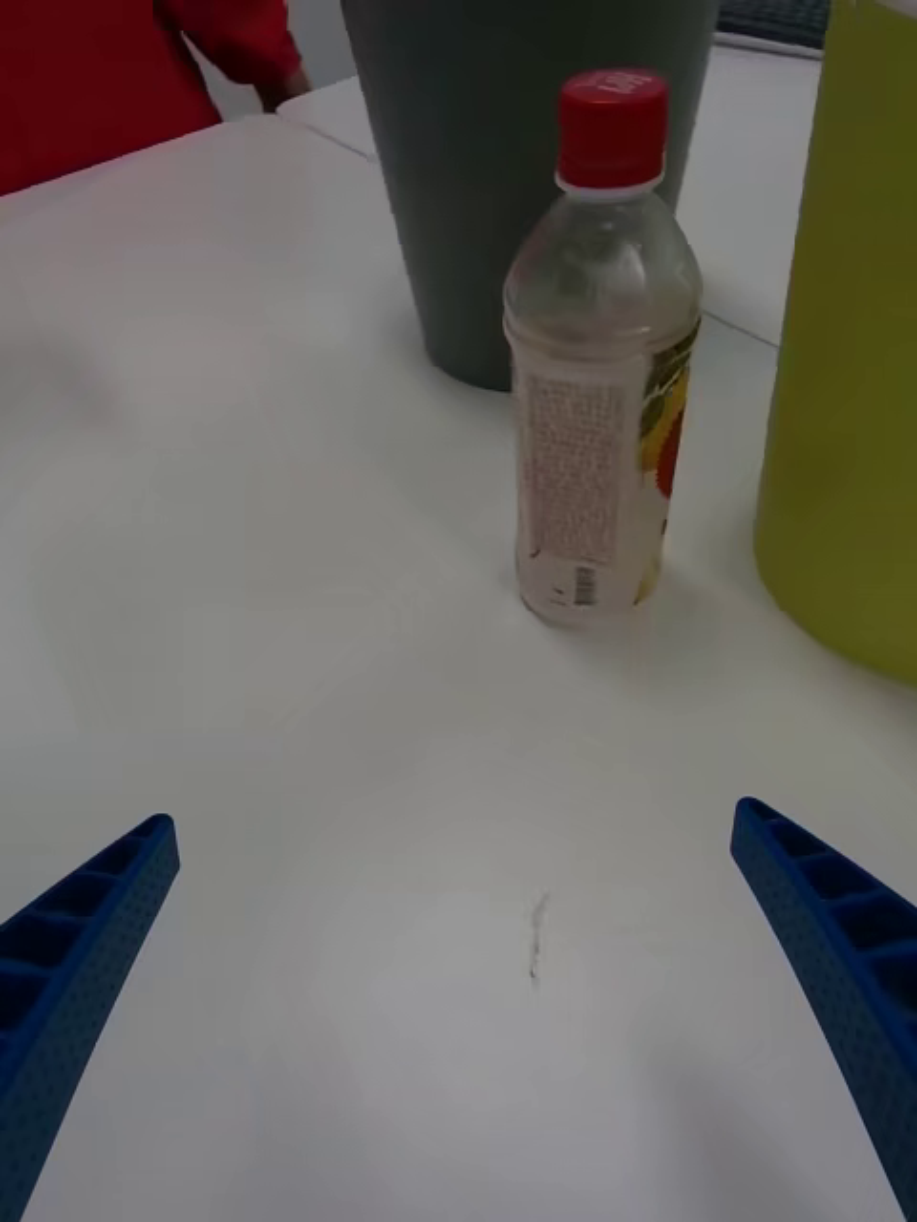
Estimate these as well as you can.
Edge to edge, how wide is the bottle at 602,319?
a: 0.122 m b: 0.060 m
b: 0.060 m
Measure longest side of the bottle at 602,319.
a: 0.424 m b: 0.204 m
b: 0.204 m
